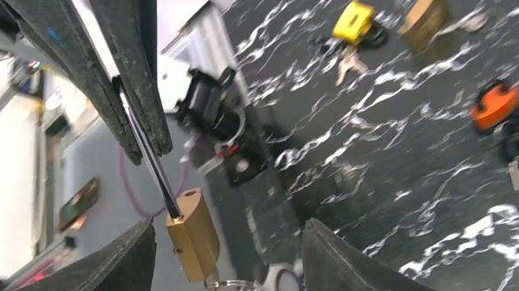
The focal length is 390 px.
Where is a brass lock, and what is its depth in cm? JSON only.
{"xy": [192, 231], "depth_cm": 14.3}
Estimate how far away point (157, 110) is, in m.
0.129
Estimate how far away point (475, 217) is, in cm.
39.3
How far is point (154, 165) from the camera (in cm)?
13.6
